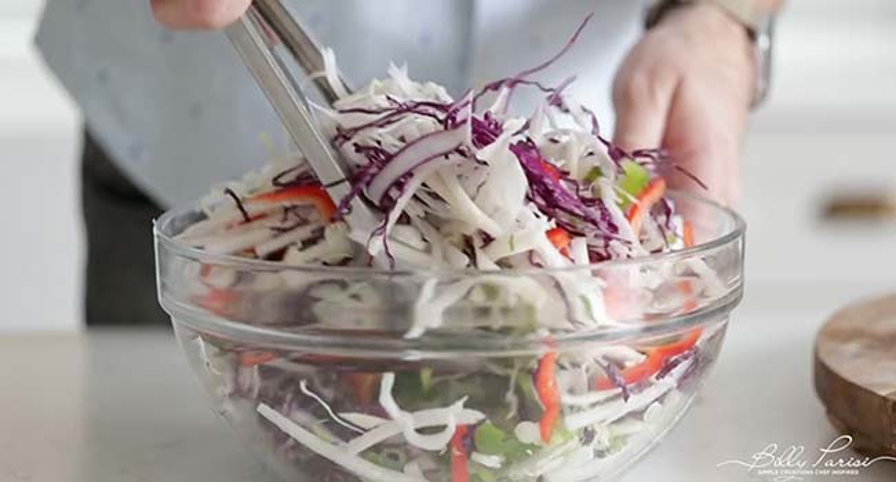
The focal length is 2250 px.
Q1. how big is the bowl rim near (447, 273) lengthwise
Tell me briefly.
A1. Approximately 9.8 inches.

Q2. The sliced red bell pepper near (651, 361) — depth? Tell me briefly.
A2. Somewhere near 36.7 inches.

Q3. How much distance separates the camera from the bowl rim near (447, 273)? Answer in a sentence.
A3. It's roughly 34.9 inches from the lens.

